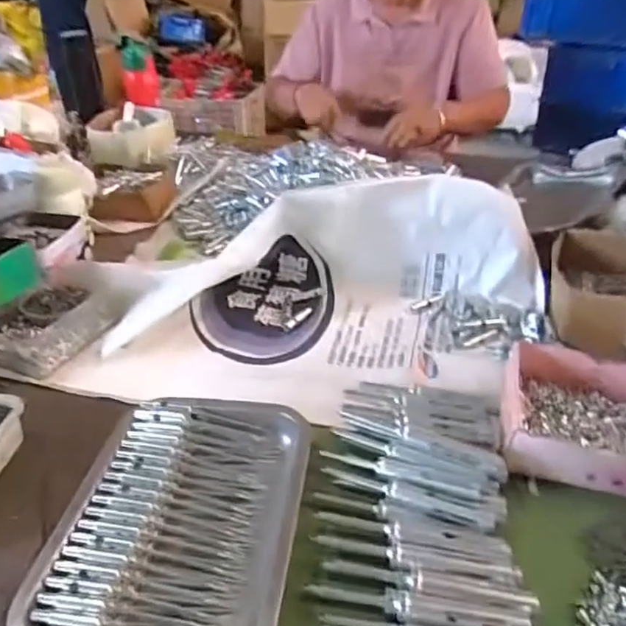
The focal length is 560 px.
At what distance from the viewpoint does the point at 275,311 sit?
29.38 inches

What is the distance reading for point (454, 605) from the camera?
39.3cm

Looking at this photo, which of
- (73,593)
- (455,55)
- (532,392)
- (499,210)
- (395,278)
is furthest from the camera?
(455,55)

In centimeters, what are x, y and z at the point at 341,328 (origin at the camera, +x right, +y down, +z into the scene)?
(3.6, 2.1, 71.9)

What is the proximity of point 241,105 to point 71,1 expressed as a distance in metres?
0.820

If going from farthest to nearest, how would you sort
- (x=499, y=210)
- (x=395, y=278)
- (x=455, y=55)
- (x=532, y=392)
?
(x=455, y=55) > (x=395, y=278) > (x=499, y=210) > (x=532, y=392)

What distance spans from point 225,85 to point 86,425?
8.099 feet

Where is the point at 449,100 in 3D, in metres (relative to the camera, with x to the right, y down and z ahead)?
(0.316, -0.491, 1.337)

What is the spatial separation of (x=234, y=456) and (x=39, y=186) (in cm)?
55.0

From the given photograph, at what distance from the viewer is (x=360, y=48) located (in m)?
1.307

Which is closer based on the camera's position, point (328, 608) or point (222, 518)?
point (328, 608)

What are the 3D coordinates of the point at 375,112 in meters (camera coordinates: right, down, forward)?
(0.151, -0.487, 1.396)

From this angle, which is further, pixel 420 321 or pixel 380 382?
pixel 420 321

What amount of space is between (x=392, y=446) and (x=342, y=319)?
256mm

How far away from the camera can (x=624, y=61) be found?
1.524 meters

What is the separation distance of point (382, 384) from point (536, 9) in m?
1.506

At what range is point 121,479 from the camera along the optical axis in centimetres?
47.8

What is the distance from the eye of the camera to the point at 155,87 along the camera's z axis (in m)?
1.265

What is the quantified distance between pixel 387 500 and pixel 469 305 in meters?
0.344

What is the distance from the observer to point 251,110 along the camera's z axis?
2757mm

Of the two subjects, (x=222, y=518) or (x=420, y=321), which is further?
(x=420, y=321)

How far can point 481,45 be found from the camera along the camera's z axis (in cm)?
126.3

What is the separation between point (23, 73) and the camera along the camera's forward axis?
1.114 meters
